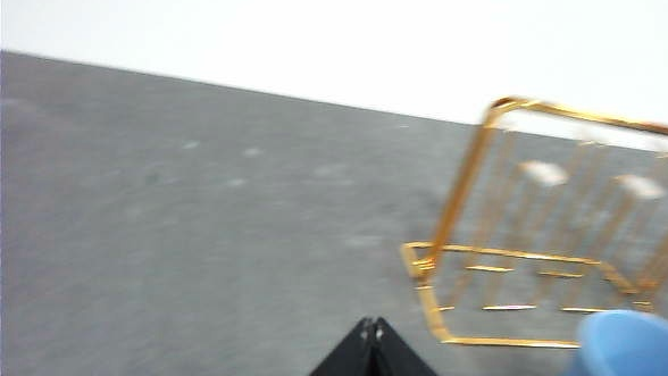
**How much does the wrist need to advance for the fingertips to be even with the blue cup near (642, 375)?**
14 cm forward.

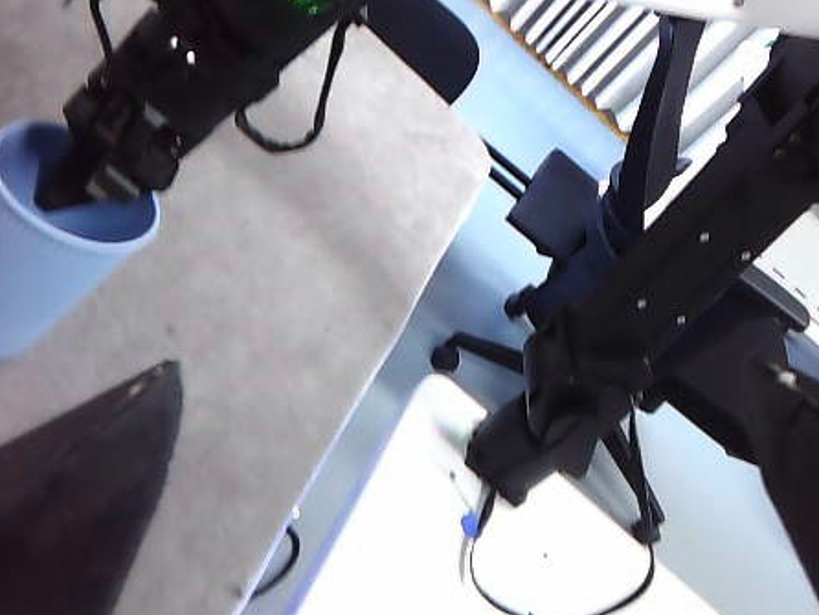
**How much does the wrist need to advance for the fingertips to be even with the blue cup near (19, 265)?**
23 cm forward.

